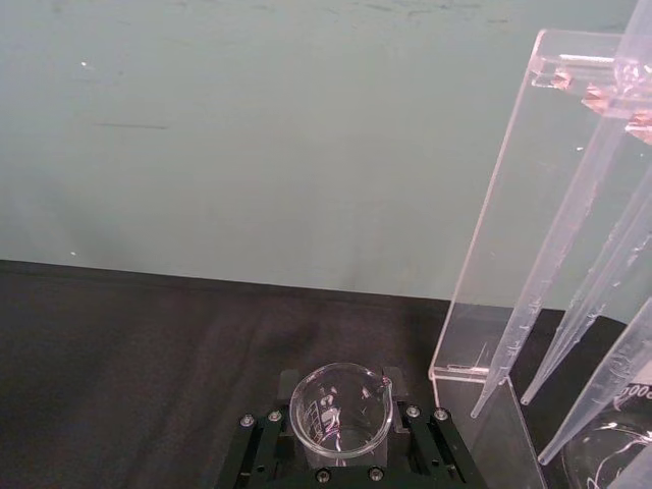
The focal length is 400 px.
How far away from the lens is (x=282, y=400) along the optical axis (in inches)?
5.57

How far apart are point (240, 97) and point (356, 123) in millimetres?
174

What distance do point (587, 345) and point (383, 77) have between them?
425mm

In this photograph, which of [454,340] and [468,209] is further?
[468,209]

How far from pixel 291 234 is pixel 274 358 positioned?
504 mm

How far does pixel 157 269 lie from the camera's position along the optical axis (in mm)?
818

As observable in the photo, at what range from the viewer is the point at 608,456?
0.214 m

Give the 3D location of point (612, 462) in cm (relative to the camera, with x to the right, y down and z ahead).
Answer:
(15.4, 11.6, 21.3)

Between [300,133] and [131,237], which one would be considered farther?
[131,237]

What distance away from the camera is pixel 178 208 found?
72.0 centimetres

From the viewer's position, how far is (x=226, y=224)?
73.8 centimetres

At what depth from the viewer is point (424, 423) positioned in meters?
0.129

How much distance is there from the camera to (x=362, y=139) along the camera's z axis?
24.19 inches

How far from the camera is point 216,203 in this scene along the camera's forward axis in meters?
0.708

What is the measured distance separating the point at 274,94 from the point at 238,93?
0.173ft

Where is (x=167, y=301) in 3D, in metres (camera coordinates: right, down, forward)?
(-0.111, 0.039, 0.283)
